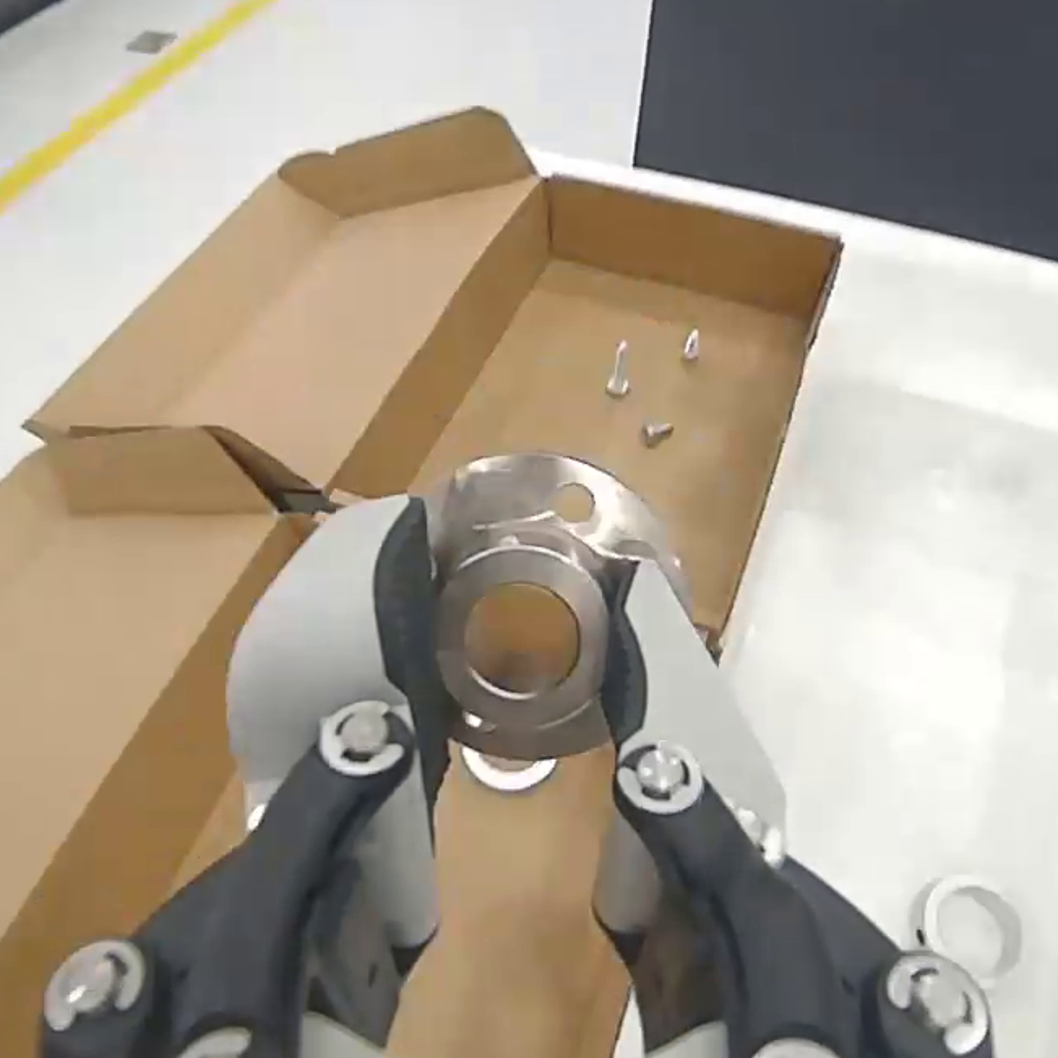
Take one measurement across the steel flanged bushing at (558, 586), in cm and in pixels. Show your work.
Physical size ~ 5.1 cm
Opposite edges: (551, 454), (568, 755)
Size in pixels = sqrt((568 - 551)**2 + (755 - 454)**2) = 301 px
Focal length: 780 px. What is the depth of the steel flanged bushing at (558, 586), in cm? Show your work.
Distance from the camera = focal length * physical size / size in pixels = 780 * 5.1 / 301 = 13.2 cm
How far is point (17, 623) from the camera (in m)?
0.44
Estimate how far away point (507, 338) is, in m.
0.55
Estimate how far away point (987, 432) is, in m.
0.38
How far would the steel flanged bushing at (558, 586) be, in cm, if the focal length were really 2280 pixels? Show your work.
Distance from the camera = focal length * physical size / size in pixels = 2280 * 5.1 / 301 = 38.6 cm
